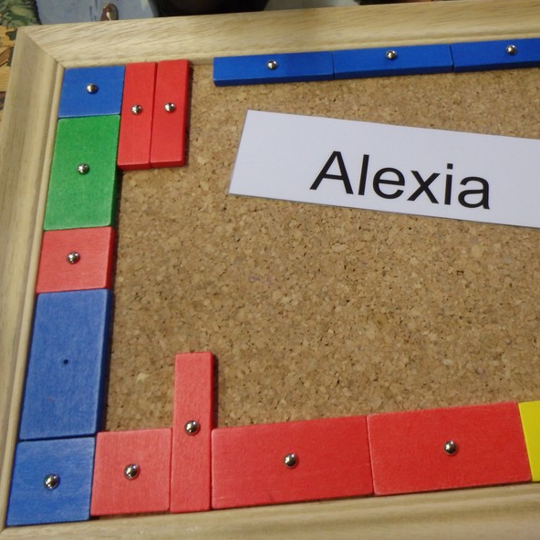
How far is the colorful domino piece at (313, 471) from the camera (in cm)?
19.1
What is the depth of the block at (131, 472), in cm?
18.9
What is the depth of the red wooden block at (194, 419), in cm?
19.4
